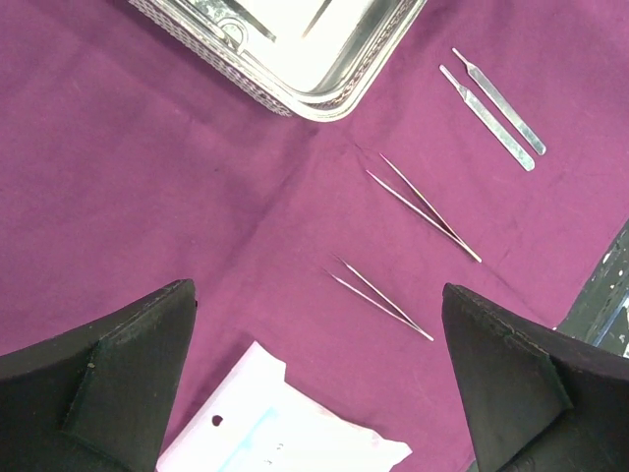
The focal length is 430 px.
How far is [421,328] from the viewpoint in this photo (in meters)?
0.35

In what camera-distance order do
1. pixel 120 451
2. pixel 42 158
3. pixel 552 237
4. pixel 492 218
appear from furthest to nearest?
1. pixel 552 237
2. pixel 492 218
3. pixel 42 158
4. pixel 120 451

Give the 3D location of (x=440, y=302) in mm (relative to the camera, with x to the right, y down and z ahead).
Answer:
(107, 56, 356)

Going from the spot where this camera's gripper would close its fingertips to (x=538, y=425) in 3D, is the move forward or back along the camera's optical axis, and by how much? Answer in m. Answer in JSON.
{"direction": "back", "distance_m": 0.068}

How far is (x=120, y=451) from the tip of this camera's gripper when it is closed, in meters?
0.08

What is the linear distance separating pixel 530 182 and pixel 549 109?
0.06m

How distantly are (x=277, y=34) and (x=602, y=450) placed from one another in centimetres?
27.8

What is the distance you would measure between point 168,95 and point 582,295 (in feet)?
1.34

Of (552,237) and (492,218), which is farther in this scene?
(552,237)

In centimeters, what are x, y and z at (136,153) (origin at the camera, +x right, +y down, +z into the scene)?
(-11.2, -5.2, 26.9)

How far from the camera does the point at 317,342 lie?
328 mm

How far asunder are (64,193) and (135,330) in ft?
0.65

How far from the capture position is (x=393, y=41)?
0.778ft

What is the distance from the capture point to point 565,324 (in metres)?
0.41

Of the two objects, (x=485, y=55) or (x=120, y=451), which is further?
(x=485, y=55)

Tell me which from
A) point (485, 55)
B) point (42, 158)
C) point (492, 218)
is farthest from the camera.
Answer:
point (492, 218)

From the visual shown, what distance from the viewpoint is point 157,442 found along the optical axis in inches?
4.59

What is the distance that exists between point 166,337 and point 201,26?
0.513ft

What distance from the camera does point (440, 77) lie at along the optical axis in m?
0.32

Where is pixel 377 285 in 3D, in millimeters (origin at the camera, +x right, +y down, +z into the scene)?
(50, 39, 336)

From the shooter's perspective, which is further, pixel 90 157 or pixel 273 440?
pixel 273 440

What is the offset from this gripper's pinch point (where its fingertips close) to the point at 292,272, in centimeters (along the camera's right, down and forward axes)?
(-1.7, 0.8, 16.3)

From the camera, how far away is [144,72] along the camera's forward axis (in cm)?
26.3

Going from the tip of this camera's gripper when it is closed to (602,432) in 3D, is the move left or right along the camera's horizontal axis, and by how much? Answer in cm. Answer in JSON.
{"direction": "right", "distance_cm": 4.3}

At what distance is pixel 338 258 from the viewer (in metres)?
0.32

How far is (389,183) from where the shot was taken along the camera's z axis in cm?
32.4

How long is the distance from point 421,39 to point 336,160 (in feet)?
0.36
